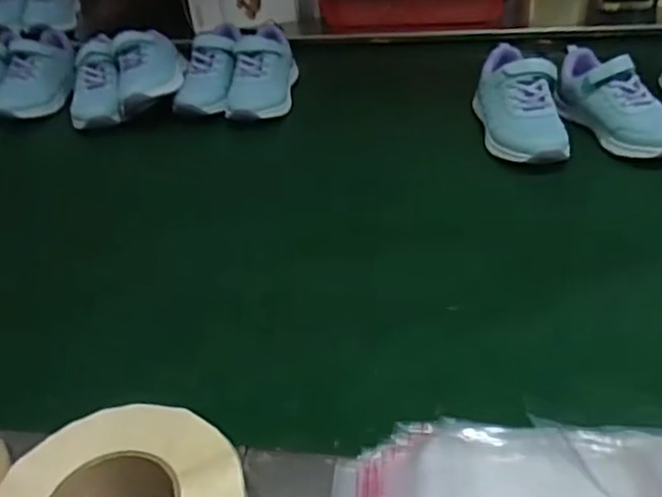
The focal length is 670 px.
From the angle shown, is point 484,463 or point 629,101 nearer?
point 484,463

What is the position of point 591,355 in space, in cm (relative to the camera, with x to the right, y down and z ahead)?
(20.3, 8.3, 52.5)

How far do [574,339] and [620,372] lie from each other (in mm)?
43

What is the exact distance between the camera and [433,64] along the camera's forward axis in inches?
40.76

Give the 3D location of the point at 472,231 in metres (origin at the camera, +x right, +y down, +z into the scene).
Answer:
(0.137, -0.016, 0.654)

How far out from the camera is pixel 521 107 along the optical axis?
75.8 centimetres

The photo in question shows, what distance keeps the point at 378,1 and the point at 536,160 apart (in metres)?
0.430

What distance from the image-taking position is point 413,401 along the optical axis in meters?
0.517

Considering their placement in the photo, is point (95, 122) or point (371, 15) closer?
point (95, 122)

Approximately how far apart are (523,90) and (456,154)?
0.349 feet

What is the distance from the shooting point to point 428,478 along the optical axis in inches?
16.40

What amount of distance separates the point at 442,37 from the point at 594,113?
1.227 ft

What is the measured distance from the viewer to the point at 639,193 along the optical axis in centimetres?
69.0

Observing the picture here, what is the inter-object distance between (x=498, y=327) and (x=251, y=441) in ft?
0.740

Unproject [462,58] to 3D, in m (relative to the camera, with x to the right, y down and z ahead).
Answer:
(0.202, -0.292, 1.031)

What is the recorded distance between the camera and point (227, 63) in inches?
36.23

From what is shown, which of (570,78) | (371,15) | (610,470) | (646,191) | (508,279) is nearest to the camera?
(610,470)

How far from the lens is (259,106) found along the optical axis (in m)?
0.871

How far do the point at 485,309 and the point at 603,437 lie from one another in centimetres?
16.8

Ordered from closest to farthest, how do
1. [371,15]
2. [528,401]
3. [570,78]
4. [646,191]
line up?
[528,401] < [646,191] < [570,78] < [371,15]

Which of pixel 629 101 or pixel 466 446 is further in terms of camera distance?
pixel 629 101

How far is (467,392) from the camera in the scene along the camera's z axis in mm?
517

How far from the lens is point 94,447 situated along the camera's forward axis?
0.431 m
